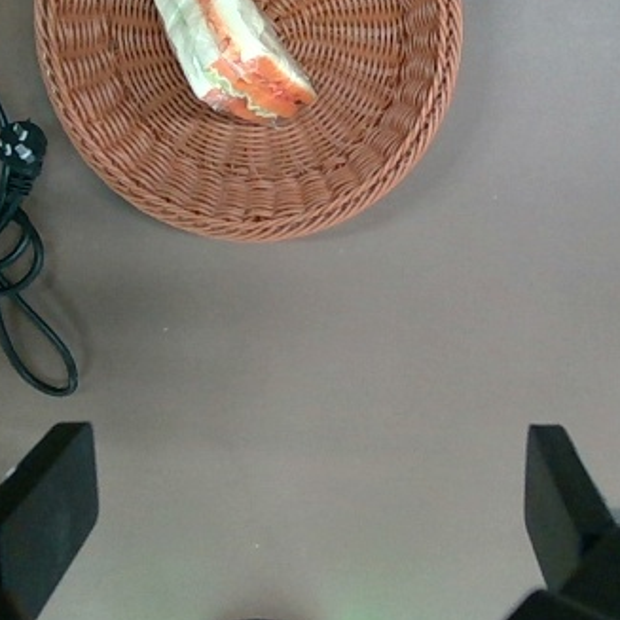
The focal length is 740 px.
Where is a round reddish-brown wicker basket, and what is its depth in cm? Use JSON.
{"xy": [366, 99], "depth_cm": 54.6}
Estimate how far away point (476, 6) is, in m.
0.545
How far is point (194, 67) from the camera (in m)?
0.445
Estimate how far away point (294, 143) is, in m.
0.557
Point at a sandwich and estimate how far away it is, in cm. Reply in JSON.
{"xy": [230, 25], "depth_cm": 44.4}
